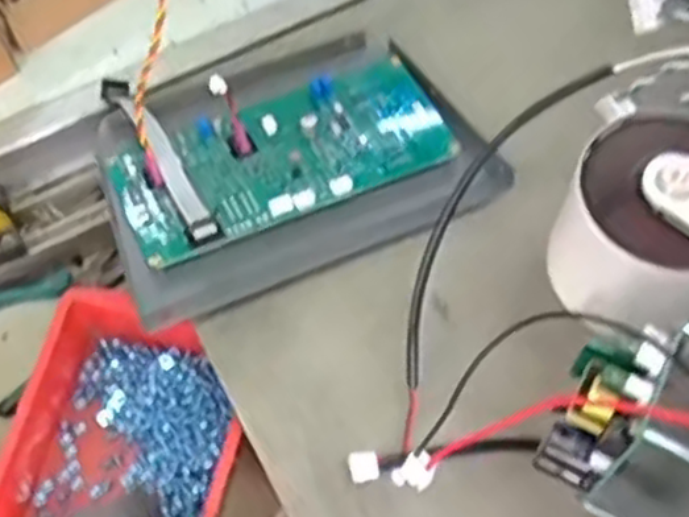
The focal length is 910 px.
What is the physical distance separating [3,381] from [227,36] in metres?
0.28

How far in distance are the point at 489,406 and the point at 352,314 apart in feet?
0.32

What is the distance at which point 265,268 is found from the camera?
52.0 centimetres

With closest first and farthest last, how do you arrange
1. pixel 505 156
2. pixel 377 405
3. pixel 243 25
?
pixel 377 405
pixel 505 156
pixel 243 25

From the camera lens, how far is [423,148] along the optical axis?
0.56 m

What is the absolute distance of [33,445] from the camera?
1.882 ft

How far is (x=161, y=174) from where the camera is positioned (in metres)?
0.53

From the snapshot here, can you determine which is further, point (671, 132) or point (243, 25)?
point (243, 25)

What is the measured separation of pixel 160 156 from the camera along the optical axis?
533 millimetres

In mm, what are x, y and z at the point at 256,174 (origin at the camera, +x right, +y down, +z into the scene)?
(-53, -50, 543)

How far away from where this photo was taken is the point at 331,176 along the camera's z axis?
54.2cm

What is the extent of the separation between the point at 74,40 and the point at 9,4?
0.05m

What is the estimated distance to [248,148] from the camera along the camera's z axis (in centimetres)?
55.2

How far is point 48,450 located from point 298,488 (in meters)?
0.18

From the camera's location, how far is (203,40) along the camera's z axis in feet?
2.05

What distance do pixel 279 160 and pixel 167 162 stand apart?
0.07m

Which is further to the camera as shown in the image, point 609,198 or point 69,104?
point 69,104

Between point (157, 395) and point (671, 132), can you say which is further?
point (157, 395)

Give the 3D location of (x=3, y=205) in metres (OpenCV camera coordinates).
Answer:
(-0.230, -0.036, 0.607)

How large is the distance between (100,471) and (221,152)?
21.6 cm

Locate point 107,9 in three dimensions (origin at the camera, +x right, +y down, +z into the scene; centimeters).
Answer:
(-16.6, -17.4, 63.3)

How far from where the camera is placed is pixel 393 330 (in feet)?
1.69

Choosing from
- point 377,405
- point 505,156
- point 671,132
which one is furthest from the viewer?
point 505,156
